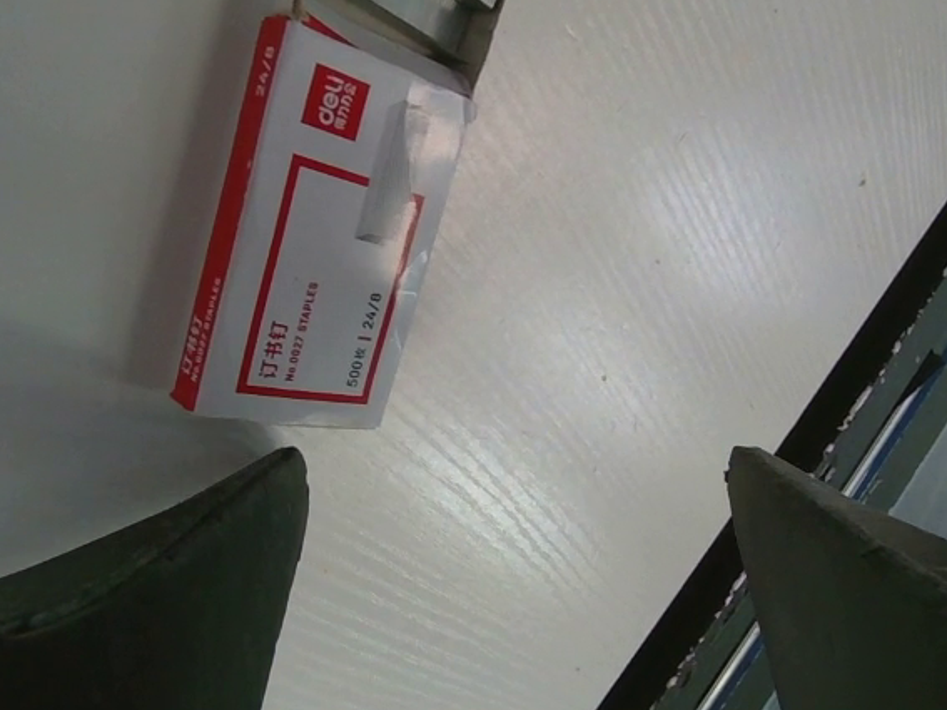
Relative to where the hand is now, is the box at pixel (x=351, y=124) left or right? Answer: left
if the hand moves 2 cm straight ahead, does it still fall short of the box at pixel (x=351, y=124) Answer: yes
